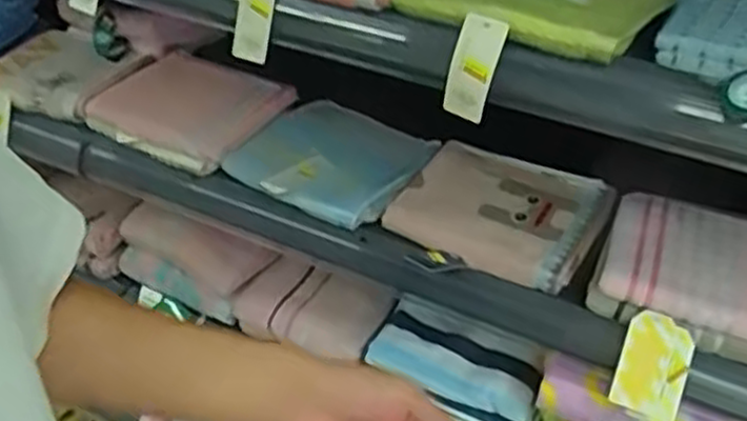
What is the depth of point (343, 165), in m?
0.87
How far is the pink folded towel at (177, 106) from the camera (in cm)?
94.3
